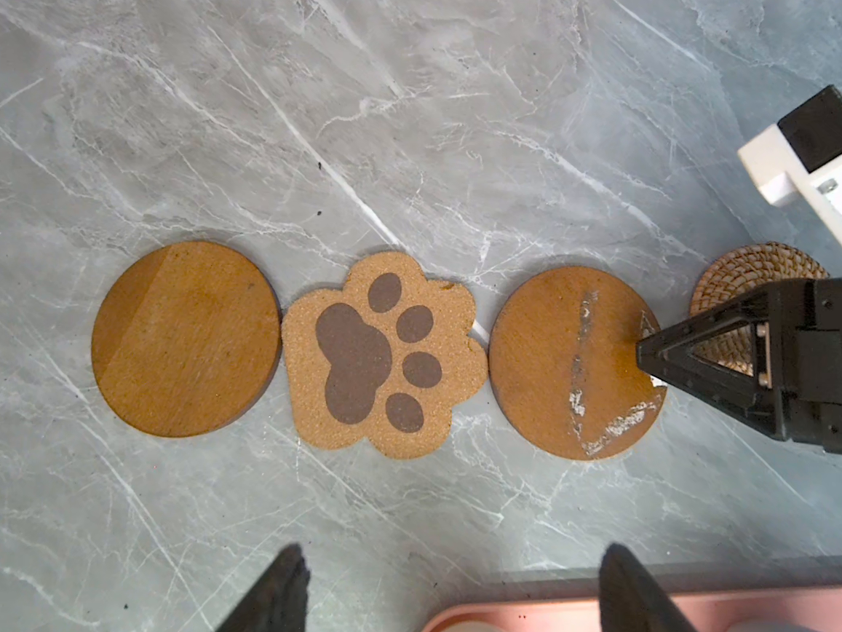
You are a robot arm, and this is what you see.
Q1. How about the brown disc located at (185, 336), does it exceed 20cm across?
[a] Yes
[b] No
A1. b

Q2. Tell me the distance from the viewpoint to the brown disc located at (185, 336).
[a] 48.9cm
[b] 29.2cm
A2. b

